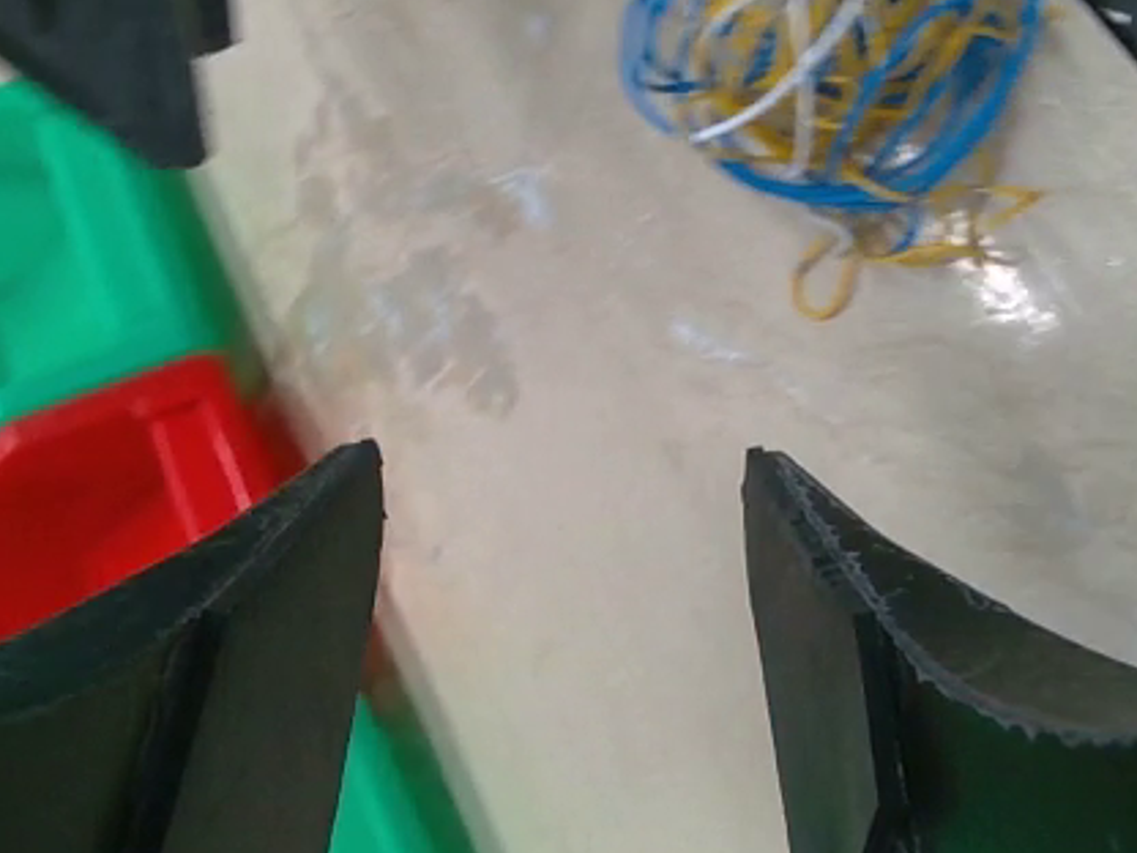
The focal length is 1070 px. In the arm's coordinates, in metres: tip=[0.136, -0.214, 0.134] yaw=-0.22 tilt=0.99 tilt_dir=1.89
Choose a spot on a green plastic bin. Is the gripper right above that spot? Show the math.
Green plastic bin: at (9, 266)
Spot straight below the gripper: (905, 398)
Offset right in the picture ~ -0.385 m
Offset up in the picture ~ 0.030 m
Picture right, in the arm's axes = (cos(yaw), sin(yaw)) = (cos(-0.22), sin(-0.22)) = (0.976, -0.218)
Picture up, in the arm's axes = (-sin(yaw), cos(yaw)) = (0.218, 0.976)
Move = offset right * picture right + offset up * picture up = -0.385 * (0.976, -0.218) + 0.030 * (0.218, 0.976) = (-0.369, 0.113) m
New position = tip + move = (0.136, -0.214) + (-0.369, 0.113) = (-0.233, -0.101) m
Distance to move = sqrt((-0.369)**2 + 0.113**2) = 0.386 m
Lined up (within 0.02 m)? 0.386 >= 0.02, so no
